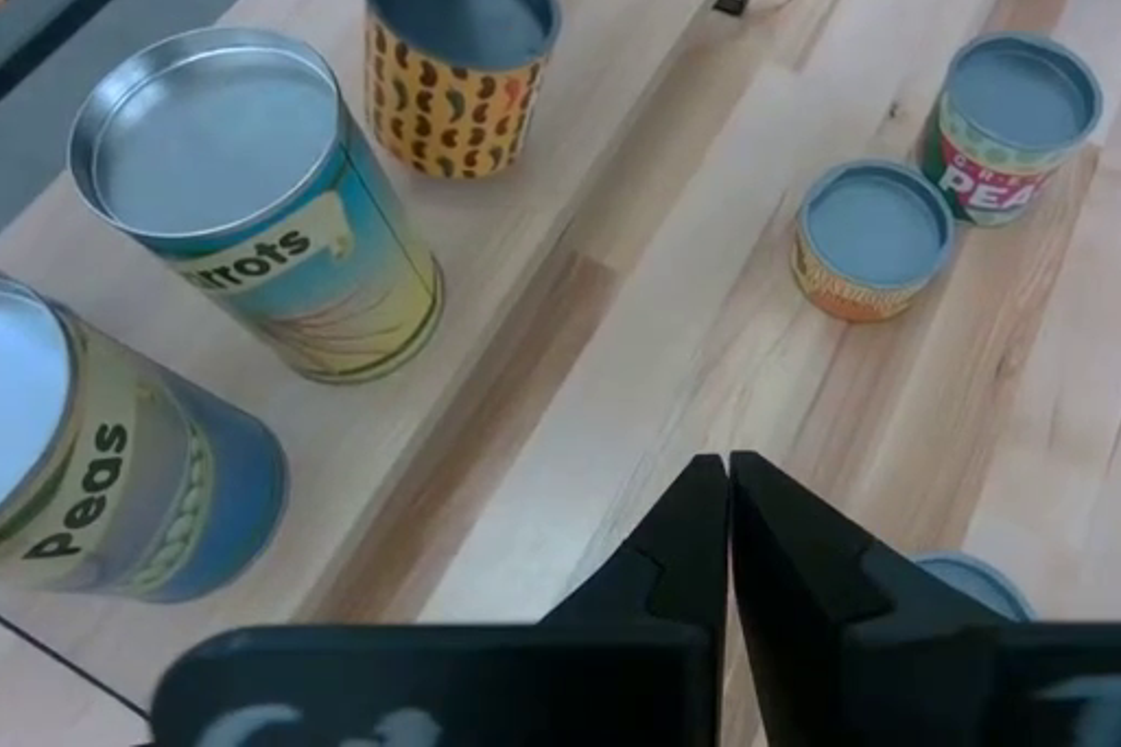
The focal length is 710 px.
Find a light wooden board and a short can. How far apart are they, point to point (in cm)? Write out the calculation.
Light wooden board: pixel (355, 429), depth ~ 25.2 cm
Short can: pixel (1019, 103), depth ~ 30.2 cm
Difference across the image ~ 29.6 cm
Depth difference = 30.2 - 25.2 = 5.0 cm
Straight-line distance = sqrt(difference across the image**2 + depth difference**2) = sqrt(29.6**2 + 5.0**2) = 30.0 cm
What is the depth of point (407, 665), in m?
0.035
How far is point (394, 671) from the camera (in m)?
0.035
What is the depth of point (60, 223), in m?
0.281
